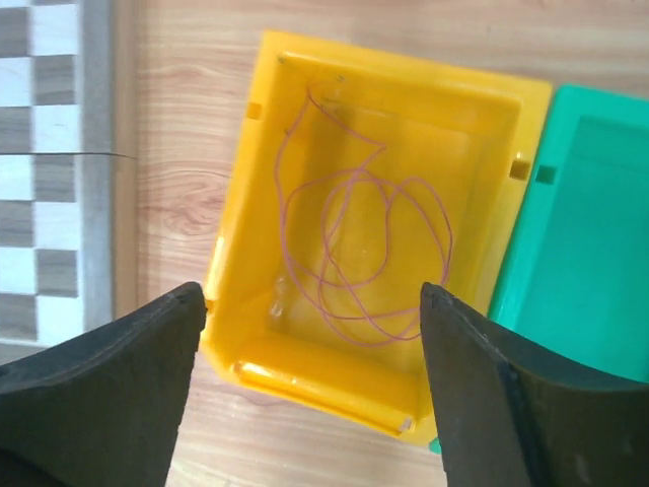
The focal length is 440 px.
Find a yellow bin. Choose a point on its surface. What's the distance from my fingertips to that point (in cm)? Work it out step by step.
Where the fingertips would meet: at (306, 293), depth ≈ 14.9 cm
Yellow bin: at (348, 101), depth ≈ 23.6 cm
Forward = object depth - fingertip depth = 23.6 - 14.9 = 8.7 cm
Right of the fingertips ≈ 1.9 cm
Down from the fingertips ≈ -9.3 cm
Distance = sqrt(forward^2 + right^2 + down^2) = sqrt(8.7^2 + 1.9^2 + (-9.3)^2) = 12.9 cm
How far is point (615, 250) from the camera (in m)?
0.234
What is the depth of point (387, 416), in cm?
21.8
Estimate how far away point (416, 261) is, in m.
0.253
